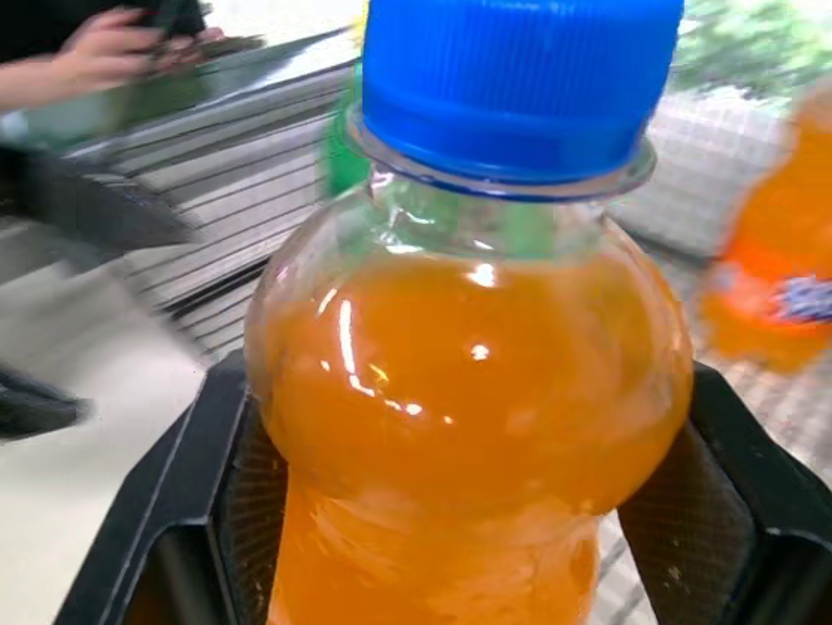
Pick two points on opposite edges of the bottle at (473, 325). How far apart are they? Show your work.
Actual span ≈ 5.4 cm
Opposite edges: (246, 325), (685, 325)
Apparent span = 685 - 246 = 439 px
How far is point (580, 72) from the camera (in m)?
0.051
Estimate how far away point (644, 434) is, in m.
0.065
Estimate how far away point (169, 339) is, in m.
0.316
